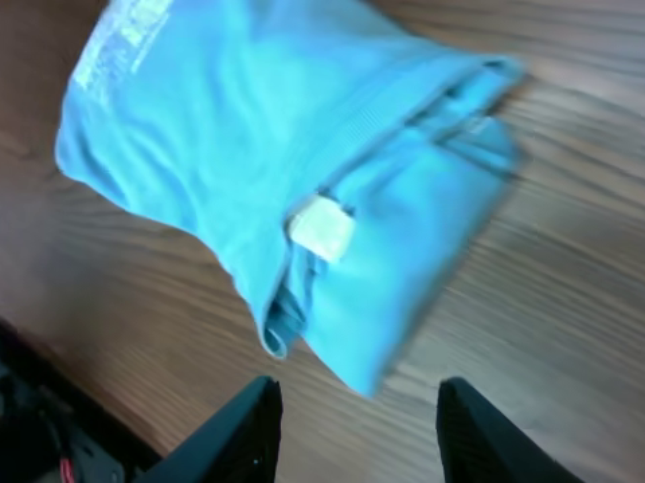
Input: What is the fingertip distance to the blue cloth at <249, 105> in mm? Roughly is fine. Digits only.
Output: 152
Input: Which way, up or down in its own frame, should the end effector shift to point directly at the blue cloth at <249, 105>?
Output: up
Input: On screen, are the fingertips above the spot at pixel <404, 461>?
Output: yes
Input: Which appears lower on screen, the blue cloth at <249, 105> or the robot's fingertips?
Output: the robot's fingertips
